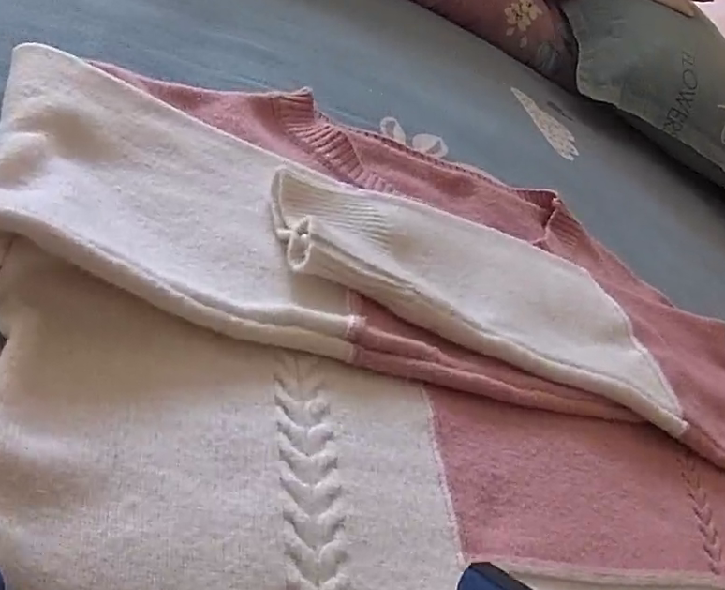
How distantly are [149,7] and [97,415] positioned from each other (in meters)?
0.33

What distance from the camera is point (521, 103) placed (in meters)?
0.69

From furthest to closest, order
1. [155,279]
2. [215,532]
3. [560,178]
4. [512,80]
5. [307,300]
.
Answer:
[512,80]
[560,178]
[307,300]
[155,279]
[215,532]

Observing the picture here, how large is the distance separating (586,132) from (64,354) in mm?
710

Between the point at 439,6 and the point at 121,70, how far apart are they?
0.63 meters

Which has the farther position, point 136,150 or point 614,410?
point 614,410

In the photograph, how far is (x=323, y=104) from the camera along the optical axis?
1.406ft

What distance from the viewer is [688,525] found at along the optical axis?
0.987 feet

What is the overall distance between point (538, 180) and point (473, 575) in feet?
1.43

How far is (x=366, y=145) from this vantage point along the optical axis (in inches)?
15.77

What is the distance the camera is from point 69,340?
0.623 feet

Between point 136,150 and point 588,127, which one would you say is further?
point 588,127

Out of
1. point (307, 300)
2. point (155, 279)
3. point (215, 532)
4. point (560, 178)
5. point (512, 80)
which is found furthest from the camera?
point (512, 80)

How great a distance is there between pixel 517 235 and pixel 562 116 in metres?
0.40

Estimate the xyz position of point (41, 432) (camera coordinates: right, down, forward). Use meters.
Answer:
(-0.081, 0.034, 0.162)

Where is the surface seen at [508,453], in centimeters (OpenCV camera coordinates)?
(5.8, 6.0, 26.5)

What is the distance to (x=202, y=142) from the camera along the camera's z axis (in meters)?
0.30

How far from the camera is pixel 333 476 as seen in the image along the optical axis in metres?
0.21

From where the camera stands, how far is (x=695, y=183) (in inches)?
37.86

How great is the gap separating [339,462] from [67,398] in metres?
0.09

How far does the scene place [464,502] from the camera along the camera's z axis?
232 millimetres

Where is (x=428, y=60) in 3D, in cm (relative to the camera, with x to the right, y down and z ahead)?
(6.8, -22.1, 63.4)

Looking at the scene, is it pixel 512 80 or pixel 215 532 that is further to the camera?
pixel 512 80
